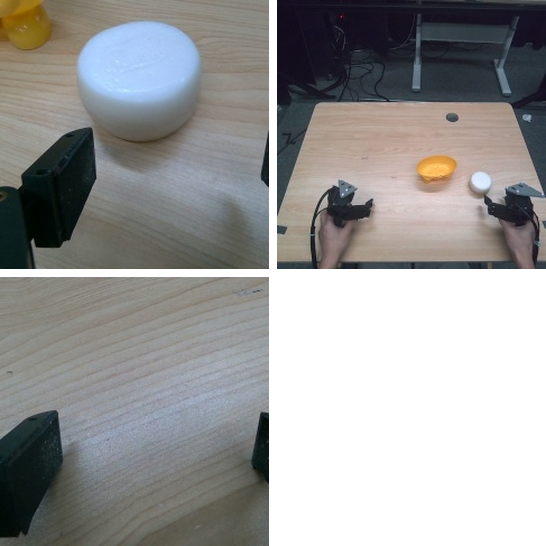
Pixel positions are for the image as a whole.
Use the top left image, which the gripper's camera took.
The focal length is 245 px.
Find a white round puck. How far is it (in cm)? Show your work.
Location: (140, 87)
Edge pixels: (79, 81), (200, 81)
Apparent size = 200 - 79 = 121 px
Physical size ~ 6.0 cm
Distance = focal length * physical size / apparent size = 245 * 6.0 / 121 = 12.1 cm
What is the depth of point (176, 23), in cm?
19.6
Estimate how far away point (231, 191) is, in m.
0.123
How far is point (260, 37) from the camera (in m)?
0.186
